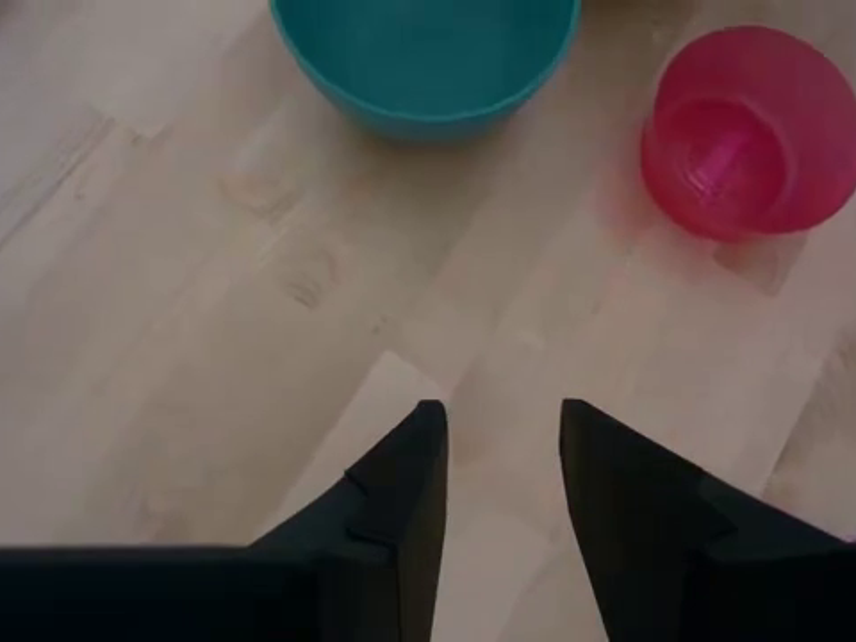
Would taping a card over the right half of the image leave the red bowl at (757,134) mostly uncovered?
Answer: No
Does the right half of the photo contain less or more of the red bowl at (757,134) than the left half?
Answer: More
